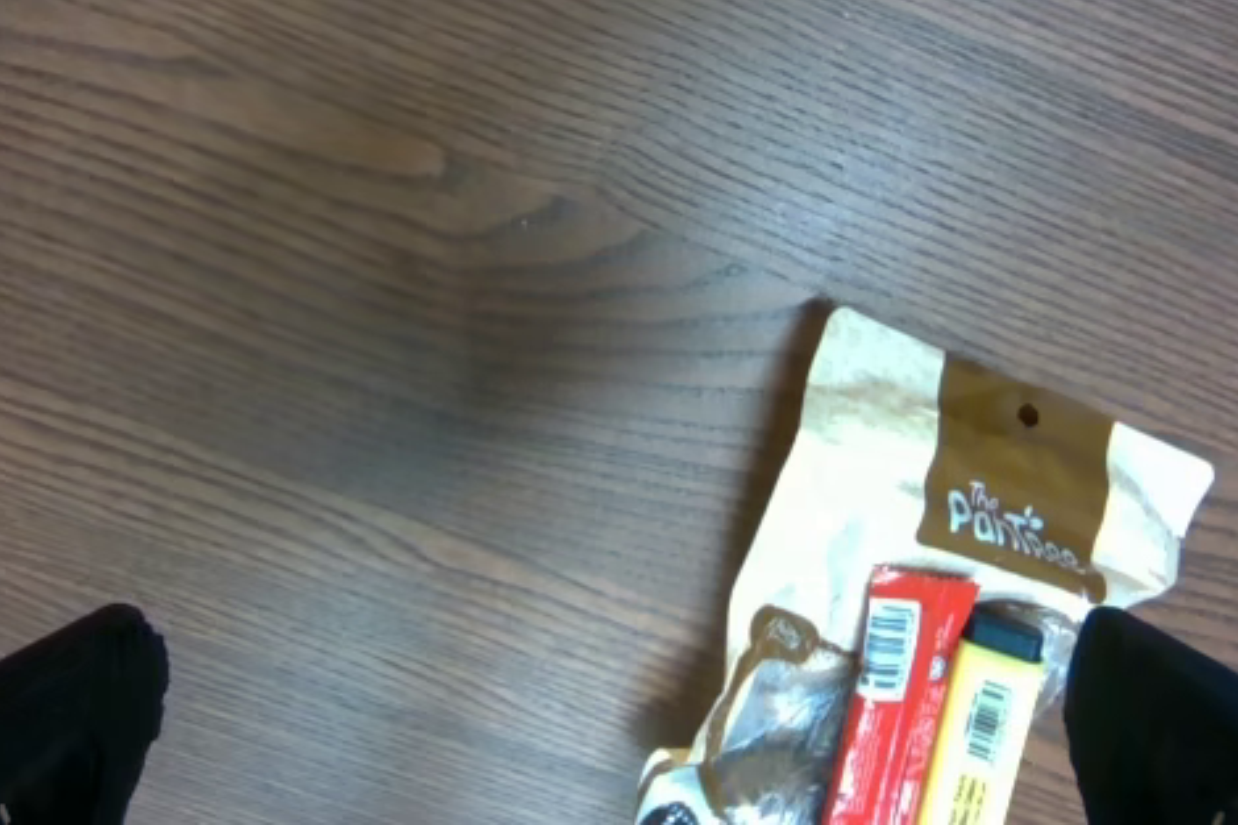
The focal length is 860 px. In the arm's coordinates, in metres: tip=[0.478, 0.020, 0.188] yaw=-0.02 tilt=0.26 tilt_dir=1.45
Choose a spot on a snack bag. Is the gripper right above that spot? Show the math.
Snack bag: at (960, 473)
Where the gripper would land: (579, 342)
Gap right in the image ≈ 0.116 m
Gap up in the image ≈ -0.034 m
Image right, in the arm's axes = (cos(yaw), sin(yaw)) = (cos(-0.02), sin(-0.02)) = (1.000, -0.020)
Image up, in the arm's axes = (-sin(yaw), cos(yaw)) = (0.020, 1.000)
Move = gap right · image right + gap up · image up = 0.116 · (1.000, -0.020) + (-0.034) · (0.020, 1.000) = (0.115, -0.036) m
New position = tip + move = (0.478, 0.020) + (0.115, -0.036) = (0.593, -0.016) m
Distance to move = √(0.115² + (-0.036)²) = 0.121 m
Lined up (within 0.02 m)? 0.121 ≥ 0.02, so no
